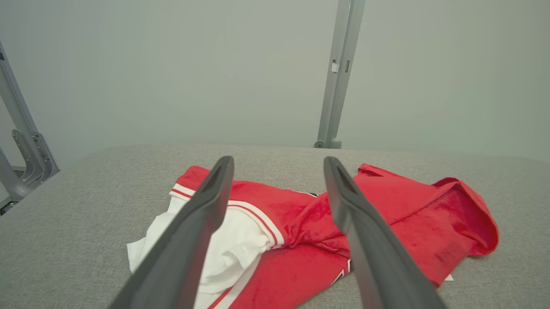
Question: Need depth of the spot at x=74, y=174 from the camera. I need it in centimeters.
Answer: The depth is 35.5 centimeters.

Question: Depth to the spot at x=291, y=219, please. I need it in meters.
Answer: It's roughly 0.249 meters from the lens.

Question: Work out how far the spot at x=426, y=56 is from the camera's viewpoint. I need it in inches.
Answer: It's 25.9 inches away.

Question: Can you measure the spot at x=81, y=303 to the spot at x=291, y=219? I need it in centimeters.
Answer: 20.6 centimeters or so.

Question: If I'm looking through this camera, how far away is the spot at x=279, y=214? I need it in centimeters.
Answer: The depth is 24.7 centimeters.

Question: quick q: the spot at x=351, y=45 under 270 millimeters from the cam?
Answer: no

